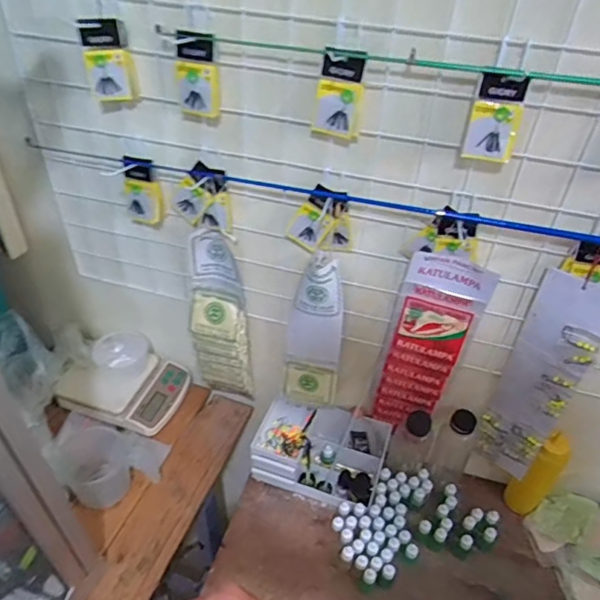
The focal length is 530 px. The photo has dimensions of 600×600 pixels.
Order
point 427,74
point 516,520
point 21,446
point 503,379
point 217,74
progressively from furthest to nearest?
point 516,520
point 503,379
point 217,74
point 427,74
point 21,446

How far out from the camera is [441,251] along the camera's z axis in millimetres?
714

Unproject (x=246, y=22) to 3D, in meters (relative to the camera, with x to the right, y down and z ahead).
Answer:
(-0.062, -0.315, 0.618)

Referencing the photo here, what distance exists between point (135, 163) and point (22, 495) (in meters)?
0.455

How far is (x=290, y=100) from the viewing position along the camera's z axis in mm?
658

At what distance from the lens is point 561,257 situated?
681 millimetres

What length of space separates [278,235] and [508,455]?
20.59 inches

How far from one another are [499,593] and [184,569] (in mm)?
790

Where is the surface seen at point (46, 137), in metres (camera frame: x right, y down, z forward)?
(-0.375, -0.240, 0.790)

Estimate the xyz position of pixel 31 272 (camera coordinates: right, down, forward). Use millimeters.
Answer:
(-491, -49, 966)

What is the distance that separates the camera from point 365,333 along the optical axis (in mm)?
859

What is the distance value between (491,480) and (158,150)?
0.821 m

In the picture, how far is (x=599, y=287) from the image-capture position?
664 millimetres

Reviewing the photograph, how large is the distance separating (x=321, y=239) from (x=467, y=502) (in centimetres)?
58.8

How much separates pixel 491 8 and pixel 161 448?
2.569 ft

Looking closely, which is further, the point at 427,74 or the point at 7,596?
the point at 7,596

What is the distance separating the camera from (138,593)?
2.495 feet

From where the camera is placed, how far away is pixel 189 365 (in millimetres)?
1034

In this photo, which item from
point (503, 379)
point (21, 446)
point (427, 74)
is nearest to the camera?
point (21, 446)

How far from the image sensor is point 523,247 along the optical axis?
69.4 centimetres

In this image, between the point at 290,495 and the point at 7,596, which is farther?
the point at 290,495

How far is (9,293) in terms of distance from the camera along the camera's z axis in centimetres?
99.0

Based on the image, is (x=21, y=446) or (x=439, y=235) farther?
(x=439, y=235)
